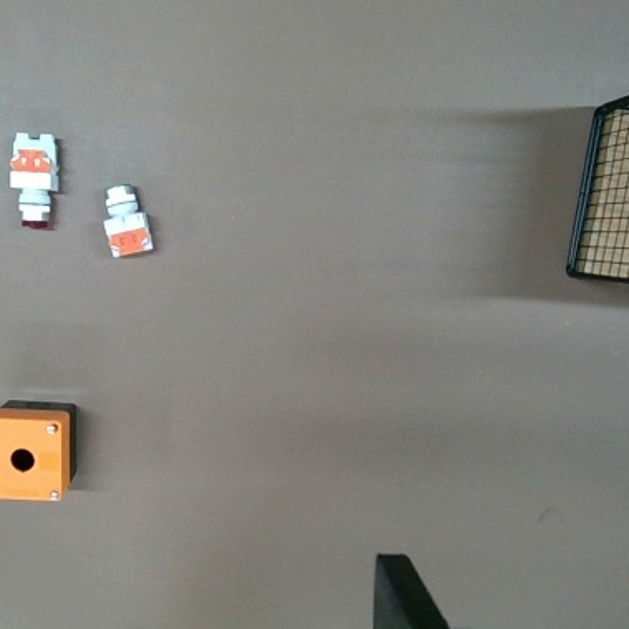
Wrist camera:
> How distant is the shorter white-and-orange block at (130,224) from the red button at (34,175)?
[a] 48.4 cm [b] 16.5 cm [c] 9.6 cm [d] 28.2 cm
[c] 9.6 cm
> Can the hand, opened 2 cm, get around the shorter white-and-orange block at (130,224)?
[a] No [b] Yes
[a] No
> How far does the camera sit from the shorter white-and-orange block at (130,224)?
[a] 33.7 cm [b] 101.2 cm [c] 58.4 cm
[c] 58.4 cm
